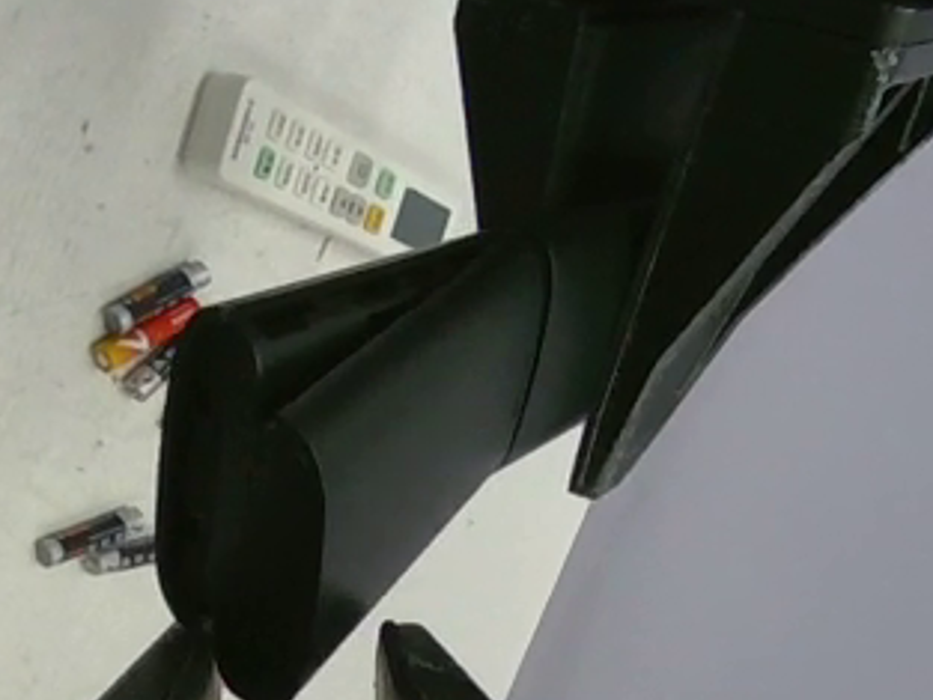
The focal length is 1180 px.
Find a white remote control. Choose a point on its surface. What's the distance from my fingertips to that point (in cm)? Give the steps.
Where the fingertips would meet: at (292, 644), depth ≈ 14.9 cm
White remote control: at (251, 141), depth ≈ 39.2 cm
Forward = object depth - fingertip depth = 39.2 - 14.9 = 24.3 cm
Right of the fingertips ≈ -1.8 cm
Down from the fingertips ≈ -13.7 cm
Total distance = √(forward² + right² + down²) = √(24.3² + (-1.8)² + (-13.7)²) = 28.0 cm
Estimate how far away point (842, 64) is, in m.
0.154
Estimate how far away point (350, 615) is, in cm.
13.9
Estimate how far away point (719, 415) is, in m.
0.768
